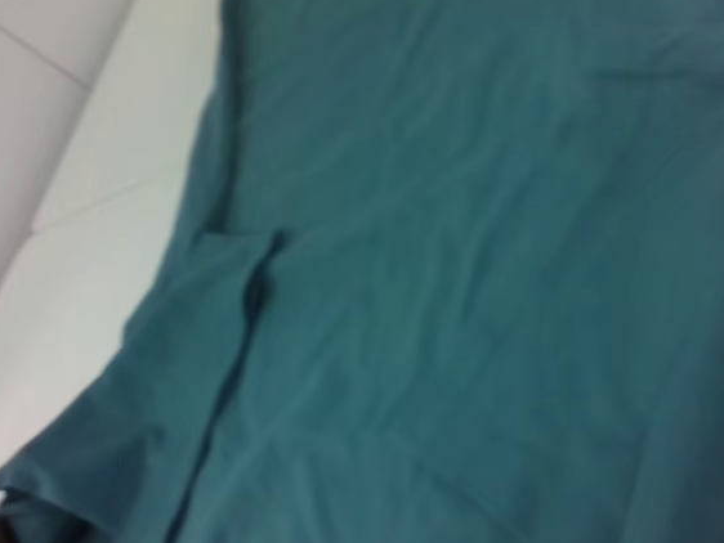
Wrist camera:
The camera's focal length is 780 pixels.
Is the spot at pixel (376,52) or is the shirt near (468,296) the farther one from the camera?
spot at pixel (376,52)
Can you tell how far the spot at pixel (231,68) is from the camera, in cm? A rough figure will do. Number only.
64
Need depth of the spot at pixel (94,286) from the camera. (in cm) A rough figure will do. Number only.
67
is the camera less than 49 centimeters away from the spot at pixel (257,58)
No.
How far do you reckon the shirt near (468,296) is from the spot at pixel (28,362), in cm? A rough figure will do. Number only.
50
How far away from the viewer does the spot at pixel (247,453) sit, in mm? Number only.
379
